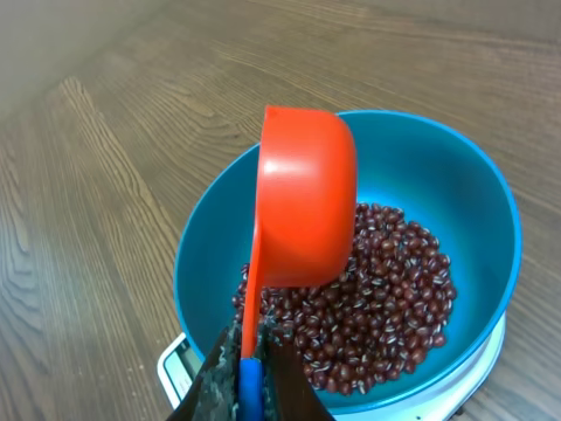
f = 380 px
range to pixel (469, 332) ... 17.8 centimeters
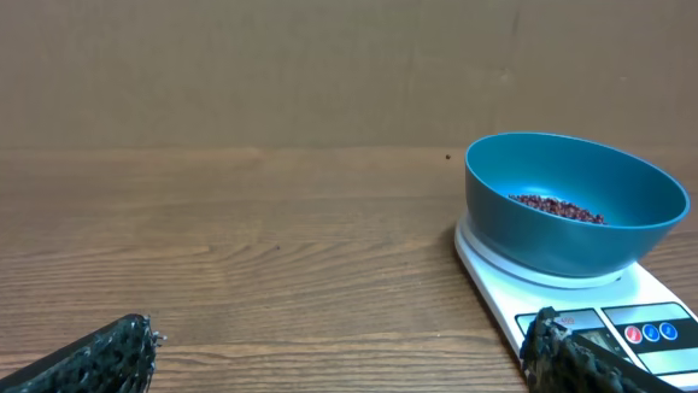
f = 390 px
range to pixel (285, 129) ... 59.9 centimeters
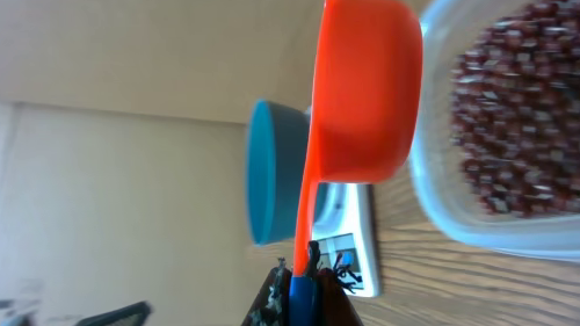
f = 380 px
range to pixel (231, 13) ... 63.4 centimeters
